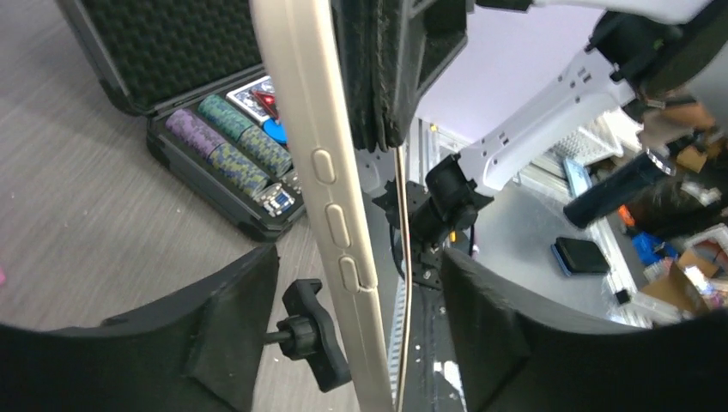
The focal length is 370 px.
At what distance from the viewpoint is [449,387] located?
1.533ft

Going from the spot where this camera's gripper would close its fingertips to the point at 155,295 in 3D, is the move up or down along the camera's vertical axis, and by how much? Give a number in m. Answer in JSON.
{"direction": "down", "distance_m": 0.074}

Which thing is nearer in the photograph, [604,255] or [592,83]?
[592,83]

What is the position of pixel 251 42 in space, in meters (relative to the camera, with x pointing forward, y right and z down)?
(0.584, -0.179, -0.260)

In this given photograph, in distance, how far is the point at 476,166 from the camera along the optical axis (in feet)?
1.561

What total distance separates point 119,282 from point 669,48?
576mm

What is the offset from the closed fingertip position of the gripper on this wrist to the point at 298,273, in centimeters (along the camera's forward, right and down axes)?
(32.1, -8.0, 6.6)

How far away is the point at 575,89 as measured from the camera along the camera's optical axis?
39.9cm

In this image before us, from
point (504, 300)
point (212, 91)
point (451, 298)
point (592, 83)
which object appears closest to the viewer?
point (504, 300)

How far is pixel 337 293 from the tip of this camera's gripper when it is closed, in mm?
63

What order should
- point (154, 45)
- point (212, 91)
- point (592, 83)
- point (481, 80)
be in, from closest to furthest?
1. point (592, 83)
2. point (154, 45)
3. point (212, 91)
4. point (481, 80)

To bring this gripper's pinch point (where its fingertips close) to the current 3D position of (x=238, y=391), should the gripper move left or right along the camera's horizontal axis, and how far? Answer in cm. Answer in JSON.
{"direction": "left", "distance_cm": 3.2}

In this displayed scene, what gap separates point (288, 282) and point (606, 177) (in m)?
0.711

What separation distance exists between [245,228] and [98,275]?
154 millimetres

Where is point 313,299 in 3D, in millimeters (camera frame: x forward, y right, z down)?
(263, -36, 65)

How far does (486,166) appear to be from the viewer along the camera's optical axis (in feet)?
1.530

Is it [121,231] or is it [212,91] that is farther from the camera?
[212,91]

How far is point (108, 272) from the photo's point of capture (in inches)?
14.78

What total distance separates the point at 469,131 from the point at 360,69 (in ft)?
2.550

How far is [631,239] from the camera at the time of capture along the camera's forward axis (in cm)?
294.1

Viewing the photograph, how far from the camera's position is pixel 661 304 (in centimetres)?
77.6

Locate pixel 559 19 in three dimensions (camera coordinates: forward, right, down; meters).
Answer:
(0.623, 0.331, -0.318)

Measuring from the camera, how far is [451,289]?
0.129 m

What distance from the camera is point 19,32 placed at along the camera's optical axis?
1.615 feet

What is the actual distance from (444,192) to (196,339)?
1.494 feet

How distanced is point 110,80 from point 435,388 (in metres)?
0.533

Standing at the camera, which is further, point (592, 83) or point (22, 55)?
point (22, 55)
